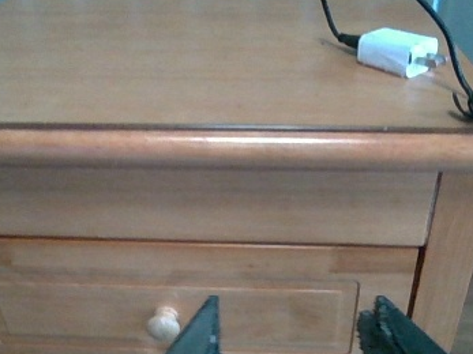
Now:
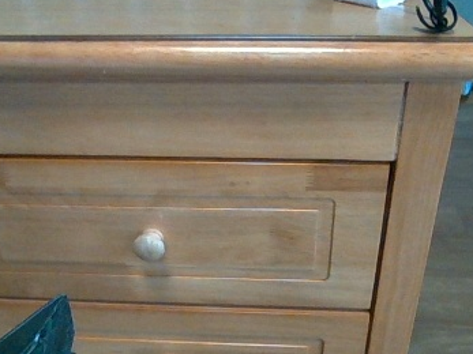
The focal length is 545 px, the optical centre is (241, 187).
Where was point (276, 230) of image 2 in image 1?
[296, 309]
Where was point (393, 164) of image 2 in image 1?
[422, 248]
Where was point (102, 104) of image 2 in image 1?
[114, 189]
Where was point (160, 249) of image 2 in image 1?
[174, 329]
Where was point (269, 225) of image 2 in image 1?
[289, 304]
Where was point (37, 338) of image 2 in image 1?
on the gripper
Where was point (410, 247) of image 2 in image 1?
[438, 326]
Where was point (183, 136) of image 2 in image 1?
[199, 221]
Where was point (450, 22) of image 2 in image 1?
out of view
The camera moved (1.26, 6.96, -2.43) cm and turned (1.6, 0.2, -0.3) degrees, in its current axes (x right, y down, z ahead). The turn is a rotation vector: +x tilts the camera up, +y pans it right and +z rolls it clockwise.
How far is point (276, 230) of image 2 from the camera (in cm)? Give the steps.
Same point in image 1: (296, 309)
Lens distortion: small
Without the rotation = (296, 309) rotated by (-1.6, -0.2, 0.3) degrees = (294, 325)
Shift in y = 325 − 230 = 95 px
Pixels from centre = 325 − 187 = 138 px
Depth = (focal length × move down − pixels from centre × move ahead) / shift = (545 × 6.96 − 138 × (-2.43)) / 95 = (3793.2 − (-335.34)) / 95 = 4128.54 / 95 = 43.5 cm
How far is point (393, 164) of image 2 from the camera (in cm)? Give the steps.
Same point in image 1: (422, 248)
Lens distortion: small
Without the rotation = (422, 248) rotated by (-1.6, -0.2, 0.3) degrees = (420, 264)
Shift in y = 264 − 164 = 100 px
Pixels from centre = 264 − 187 = 77 px
Depth = (focal length × move down − pixels from centre × move ahead) / shift = (545 × 6.96 − 77 × (-2.43)) / 100 = (3793.2 − (-187.11)) / 100 = 3980.31 / 100 = 39.8 cm
